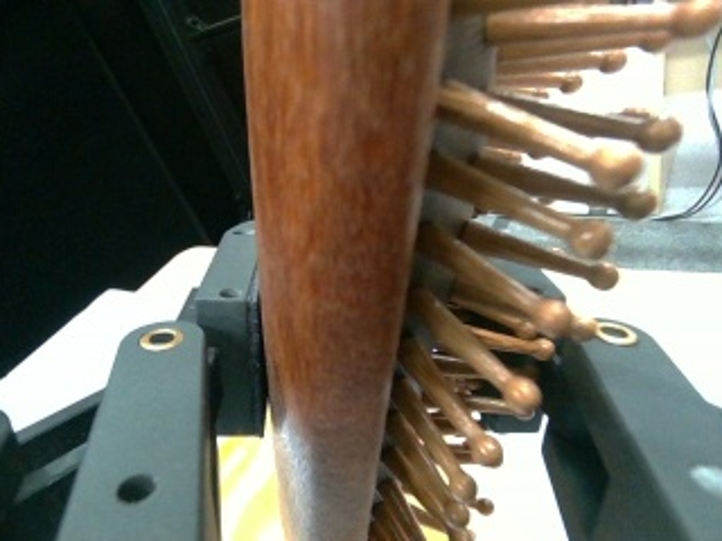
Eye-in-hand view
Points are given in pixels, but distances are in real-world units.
### Find the distance between the point at (547, 512) and the point at (53, 483).
Approx. 200 millimetres.

### which is deeper the point at (129, 179) or the point at (547, 512)
The point at (129, 179).

### For my depth test, please say which of the point at (603, 442) and the point at (682, 84) is the farther object.
The point at (682, 84).

### What distance is the point at (53, 483) from the camera at?
Approx. 60 millimetres.

### Depth to the point at (490, 204), please.
Approx. 62 millimetres.

### Please give distance of the point at (129, 179) from the point at (603, 442).
Approx. 1271 millimetres.

### What distance is the point at (154, 357) from the camera at?
Approx. 69 millimetres.

### Based on this photo, what's the distance between the point at (682, 84) and the point at (490, 204)?
Approx. 1385 millimetres.

